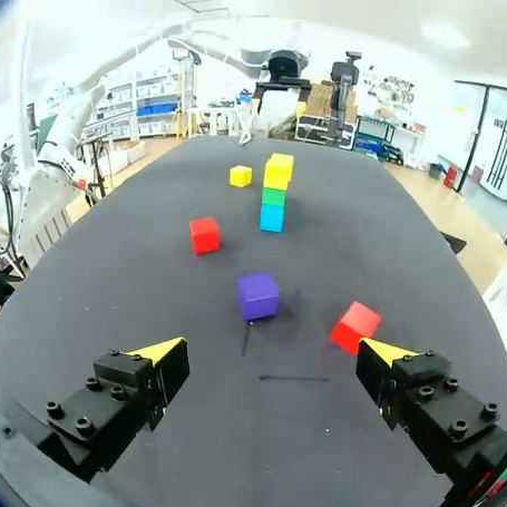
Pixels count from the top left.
Would the red cube at (359, 322) be cut away before the middle if you cropped the photo bit by bit from its right side?
A: no
B: yes
=> B
To shrink the gap between the red cube at (359, 322) and the small purple cube at (257, 290), which way in the picture should the red cube at (359, 322) be slid, right or left?
A: right
B: left
=> B
Treated as a south-up map, would the small purple cube at (257, 290) lie to the south of the yellow cube at (241, 175)?
A: yes
B: no
=> B
If you read the image row by row starting at the top edge, which of the yellow cube at (241, 175) or the red cube at (359, 322) comes up first?
A: the red cube
B: the yellow cube
=> B
If depth is the z coordinate along the optical axis, pointing away from the lens, is the depth of the red cube at (359, 322) lower than that of the yellow cube at (241, 175)?
A: no
B: yes
=> B
